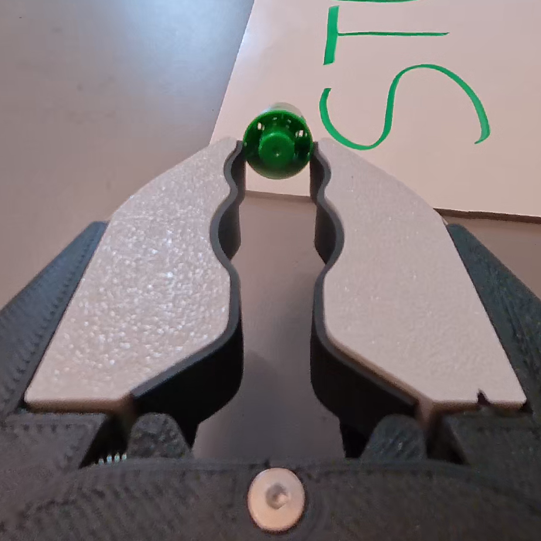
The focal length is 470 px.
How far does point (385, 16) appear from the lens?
228 mm

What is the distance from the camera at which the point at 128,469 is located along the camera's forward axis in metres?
0.058

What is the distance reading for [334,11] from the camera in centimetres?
23.4

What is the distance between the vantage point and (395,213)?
0.317 ft

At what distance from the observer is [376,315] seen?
0.257 ft

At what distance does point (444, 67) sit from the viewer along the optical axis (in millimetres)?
210

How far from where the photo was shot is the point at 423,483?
0.186 feet

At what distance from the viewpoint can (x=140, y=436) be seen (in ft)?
0.210

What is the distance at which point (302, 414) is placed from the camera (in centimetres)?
15.8
